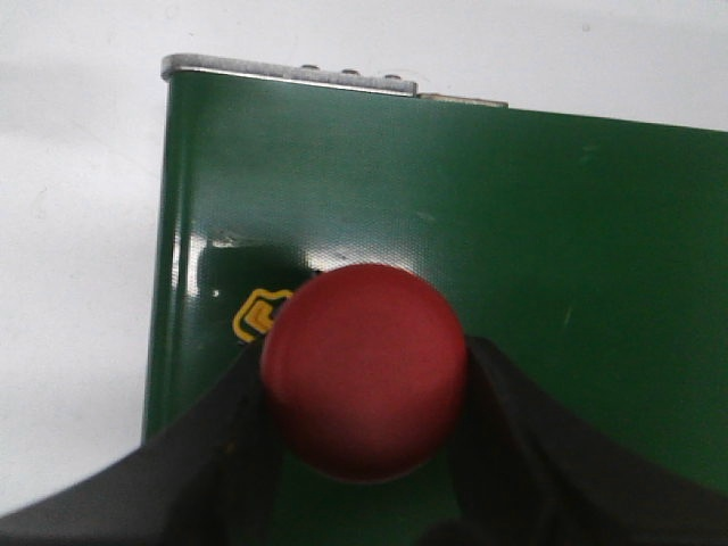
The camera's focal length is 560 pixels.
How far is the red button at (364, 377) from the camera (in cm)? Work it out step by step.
Physical size ≈ 4.1 cm
Edge pixels: (364, 264), (364, 481)
Apparent size = 481 - 264 = 217 px
Distance = focal length * physical size / apparent size = 560 * 4.1 / 217 = 10.6 cm
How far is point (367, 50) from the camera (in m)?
0.26
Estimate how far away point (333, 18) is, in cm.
25.3
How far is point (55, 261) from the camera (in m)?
0.23
